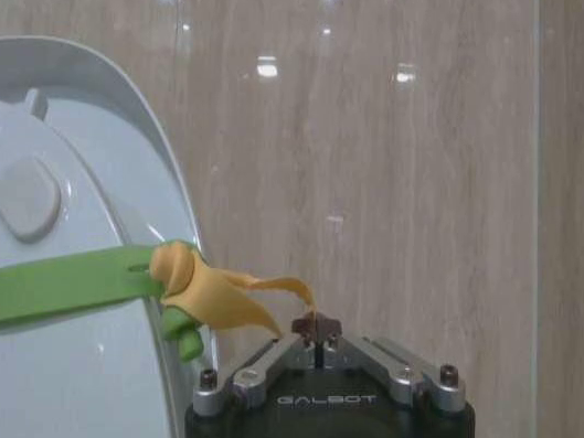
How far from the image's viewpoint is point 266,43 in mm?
451

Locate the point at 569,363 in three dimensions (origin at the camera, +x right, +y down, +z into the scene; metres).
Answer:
(0.302, 0.118, 0.376)

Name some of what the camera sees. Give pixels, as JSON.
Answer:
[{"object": "strap", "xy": [222, 294]}]

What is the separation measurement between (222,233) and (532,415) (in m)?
0.395

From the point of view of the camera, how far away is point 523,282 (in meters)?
0.391

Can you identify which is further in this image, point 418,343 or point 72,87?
point 418,343

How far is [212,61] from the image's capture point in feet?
1.502

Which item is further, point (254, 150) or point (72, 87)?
point (254, 150)

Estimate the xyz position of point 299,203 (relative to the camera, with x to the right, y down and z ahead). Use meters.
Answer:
(0.009, -0.014, 0.431)

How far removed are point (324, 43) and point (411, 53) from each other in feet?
0.349

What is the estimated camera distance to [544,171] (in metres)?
0.408

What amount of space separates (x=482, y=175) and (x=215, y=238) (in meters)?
0.325

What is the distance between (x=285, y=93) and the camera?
443 millimetres

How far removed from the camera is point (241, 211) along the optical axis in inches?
17.46

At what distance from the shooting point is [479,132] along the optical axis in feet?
1.351

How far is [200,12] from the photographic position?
1.525 feet

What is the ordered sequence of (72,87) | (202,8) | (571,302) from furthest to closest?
(202,8), (571,302), (72,87)

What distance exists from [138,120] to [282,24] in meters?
0.260
